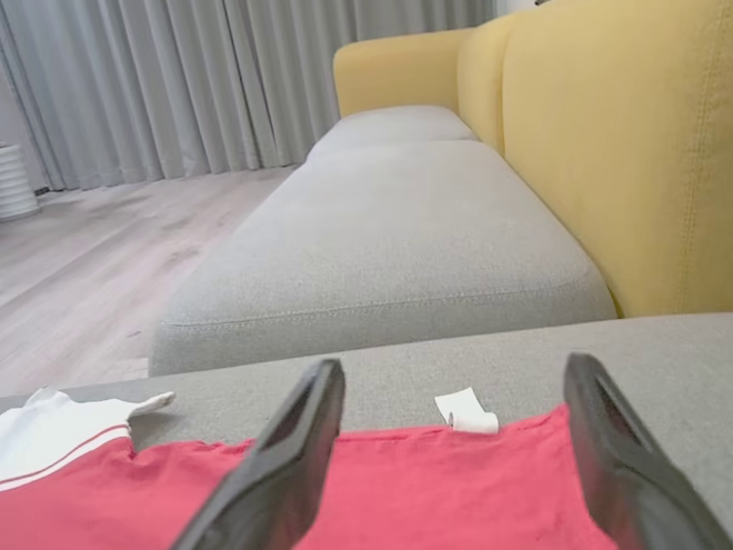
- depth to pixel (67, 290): 1915 millimetres
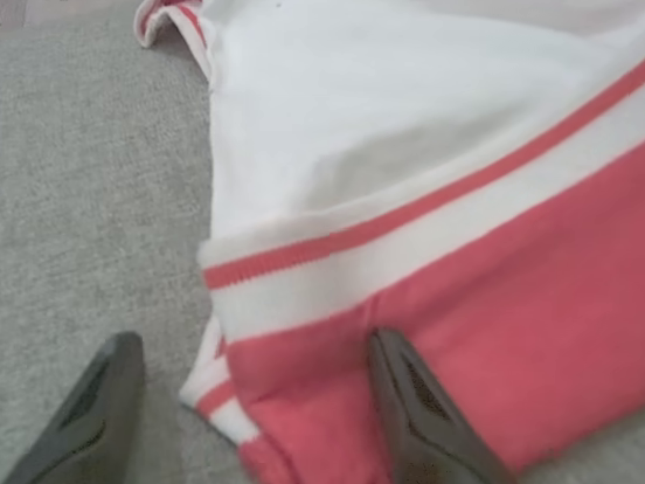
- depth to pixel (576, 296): 101 millimetres
